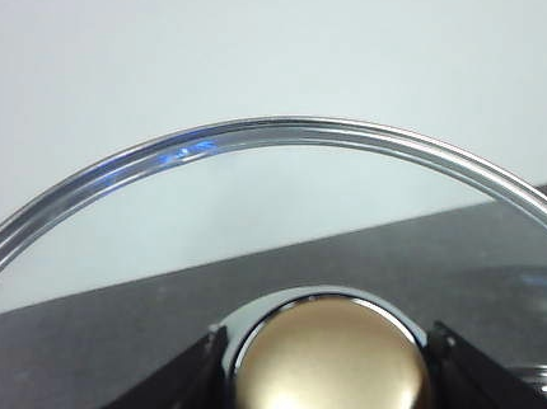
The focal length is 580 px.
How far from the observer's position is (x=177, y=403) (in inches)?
3.89

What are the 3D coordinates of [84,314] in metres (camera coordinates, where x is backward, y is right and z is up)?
(-0.777, -0.244, -0.144)

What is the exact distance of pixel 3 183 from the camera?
0.749 metres

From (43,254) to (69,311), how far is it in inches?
3.22

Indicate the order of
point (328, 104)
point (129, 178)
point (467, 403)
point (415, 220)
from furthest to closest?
point (328, 104), point (415, 220), point (129, 178), point (467, 403)

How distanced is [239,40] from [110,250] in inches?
12.38

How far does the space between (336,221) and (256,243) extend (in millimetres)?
114

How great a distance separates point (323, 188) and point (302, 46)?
0.588 feet

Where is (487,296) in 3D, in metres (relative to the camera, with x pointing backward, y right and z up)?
(-0.647, 0.248, -0.107)

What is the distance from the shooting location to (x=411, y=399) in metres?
0.107

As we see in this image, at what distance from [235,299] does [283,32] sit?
0.337 metres

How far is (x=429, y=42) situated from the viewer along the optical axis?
756 mm

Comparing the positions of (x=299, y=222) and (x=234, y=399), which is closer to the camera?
(x=234, y=399)

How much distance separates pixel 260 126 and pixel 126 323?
1.991 feet

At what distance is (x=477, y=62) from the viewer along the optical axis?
0.782 metres

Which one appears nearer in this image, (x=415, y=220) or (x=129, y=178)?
(x=129, y=178)

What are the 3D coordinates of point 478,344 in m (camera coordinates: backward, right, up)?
(-0.622, 0.229, -0.157)

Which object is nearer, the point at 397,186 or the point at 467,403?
the point at 467,403

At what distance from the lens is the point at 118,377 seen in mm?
738

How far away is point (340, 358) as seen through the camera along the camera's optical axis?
0.364 feet

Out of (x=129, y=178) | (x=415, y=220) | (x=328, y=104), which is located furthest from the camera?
(x=328, y=104)

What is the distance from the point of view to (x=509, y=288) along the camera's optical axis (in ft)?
2.056

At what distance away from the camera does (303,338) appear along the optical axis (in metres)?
0.113
